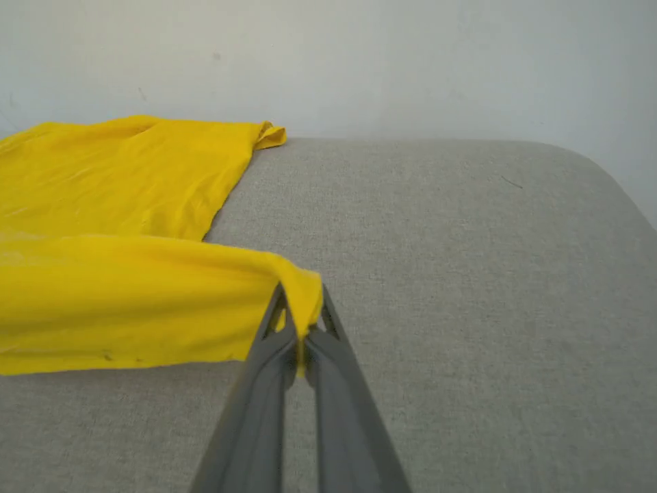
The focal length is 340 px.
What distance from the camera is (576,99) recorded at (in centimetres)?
45.3

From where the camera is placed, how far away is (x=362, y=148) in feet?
1.217

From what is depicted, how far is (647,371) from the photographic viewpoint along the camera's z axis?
203 millimetres

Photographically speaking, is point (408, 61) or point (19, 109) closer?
point (408, 61)

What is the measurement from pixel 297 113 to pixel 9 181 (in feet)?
1.140

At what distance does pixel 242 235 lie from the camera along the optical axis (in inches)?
10.25

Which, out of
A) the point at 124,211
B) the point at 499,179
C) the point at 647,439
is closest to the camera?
the point at 647,439

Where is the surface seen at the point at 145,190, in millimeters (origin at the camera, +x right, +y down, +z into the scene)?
(-160, -49, 285)

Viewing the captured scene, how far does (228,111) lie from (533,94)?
0.413m

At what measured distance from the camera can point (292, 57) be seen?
1.398 feet

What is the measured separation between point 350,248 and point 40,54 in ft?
1.724

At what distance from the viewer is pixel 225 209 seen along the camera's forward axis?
28.2 centimetres

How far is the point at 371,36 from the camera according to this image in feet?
1.331

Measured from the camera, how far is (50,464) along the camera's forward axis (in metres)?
0.156

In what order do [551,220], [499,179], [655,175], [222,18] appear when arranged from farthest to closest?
[655,175] → [222,18] → [499,179] → [551,220]

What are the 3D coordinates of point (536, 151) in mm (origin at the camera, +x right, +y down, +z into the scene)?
(230, -105, 389)

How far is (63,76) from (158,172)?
319 mm

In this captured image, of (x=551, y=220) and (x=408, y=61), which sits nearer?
(x=551, y=220)

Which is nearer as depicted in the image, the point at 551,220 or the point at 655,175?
the point at 551,220

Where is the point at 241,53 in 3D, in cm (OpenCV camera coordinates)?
(-11.1, -24.7, 42.4)

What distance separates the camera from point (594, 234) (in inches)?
11.38

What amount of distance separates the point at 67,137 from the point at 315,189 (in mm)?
286

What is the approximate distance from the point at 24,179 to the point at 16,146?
75mm
